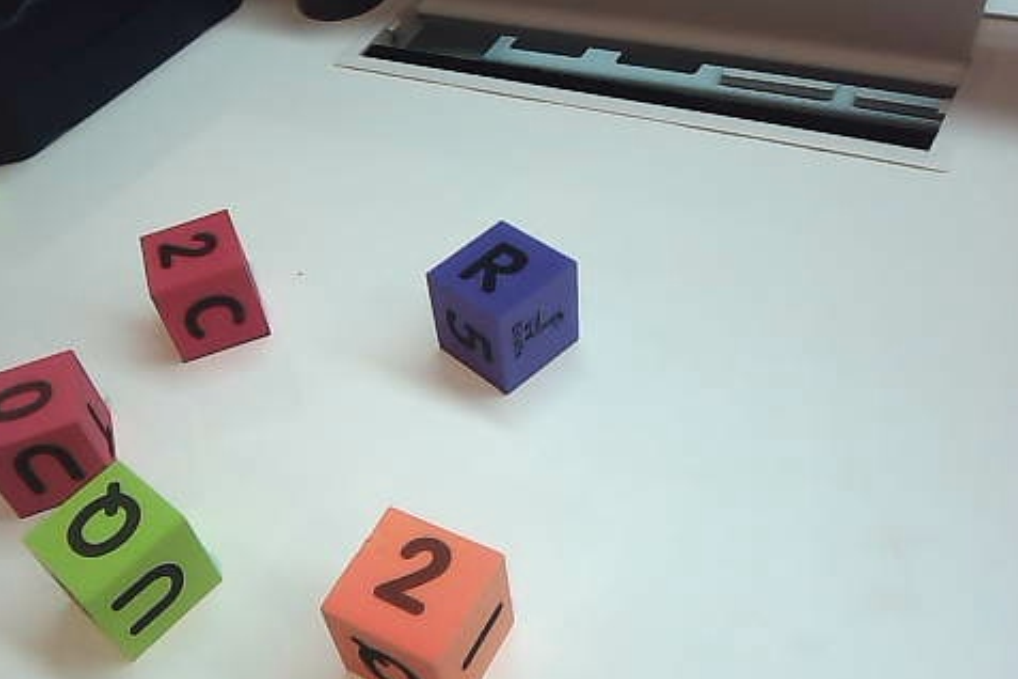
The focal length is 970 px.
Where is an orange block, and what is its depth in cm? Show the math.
Position in the image: (417, 611)
Endpoints: (345, 570), (496, 650)
Span in pixels = sqrt((496 - 345)^2 + (650 - 570)^2) = 171 px
Physical span ≈ 6.7 cm
Distance from the camera = focal length * physical span / span in pixels = 970 * 6.7 / 171 = 38.0 cm
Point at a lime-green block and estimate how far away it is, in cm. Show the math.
Position in the image: (114, 545)
Endpoints: (73, 497), (181, 616)
Span in pixels = sqrt((181 - 73)^2 + (616 - 497)^2) = 161 px
Physical span ≈ 6.8 cm
Distance from the camera = focal length * physical span / span in pixels = 970 * 6.8 / 161 = 41.0 cm
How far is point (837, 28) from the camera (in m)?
0.590
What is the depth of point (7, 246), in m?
0.628
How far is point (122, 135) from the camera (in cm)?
69.0
